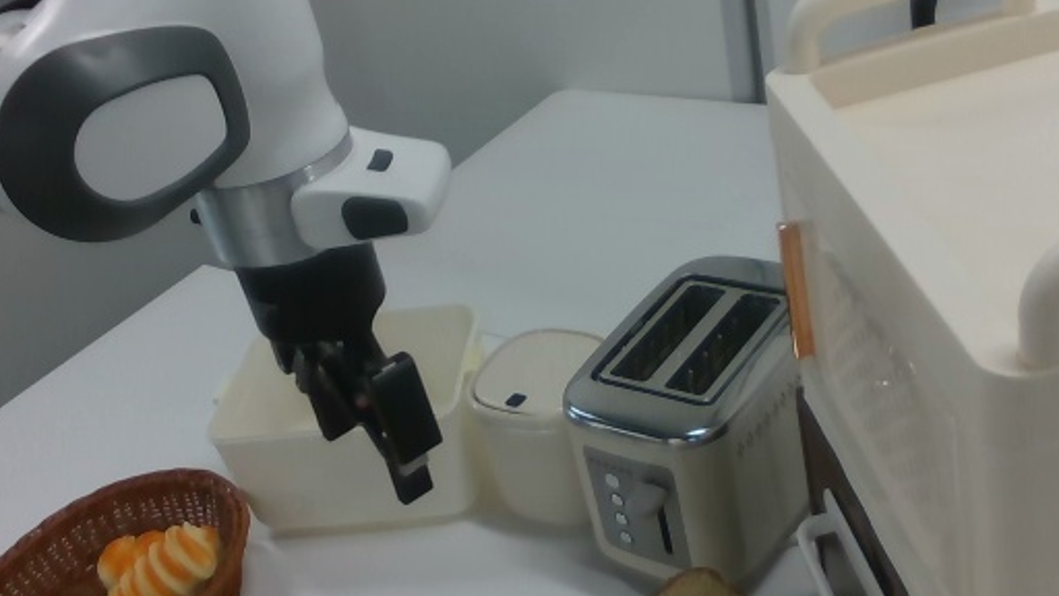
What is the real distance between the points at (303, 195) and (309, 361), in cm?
13.3
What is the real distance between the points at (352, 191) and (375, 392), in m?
0.109
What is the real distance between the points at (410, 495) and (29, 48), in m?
0.319
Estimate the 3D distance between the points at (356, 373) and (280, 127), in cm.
14.6
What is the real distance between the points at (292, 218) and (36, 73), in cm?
14.4
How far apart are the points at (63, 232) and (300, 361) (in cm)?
19.3
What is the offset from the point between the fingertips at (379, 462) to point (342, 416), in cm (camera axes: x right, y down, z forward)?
-2.6, -2.6, 2.6
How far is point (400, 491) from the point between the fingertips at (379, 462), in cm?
5.2
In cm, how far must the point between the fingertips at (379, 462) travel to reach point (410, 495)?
5.3
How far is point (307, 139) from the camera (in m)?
0.610
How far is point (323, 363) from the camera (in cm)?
69.5
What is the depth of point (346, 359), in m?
0.676
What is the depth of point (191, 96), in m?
0.547
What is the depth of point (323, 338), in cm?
66.7
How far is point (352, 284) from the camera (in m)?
0.662
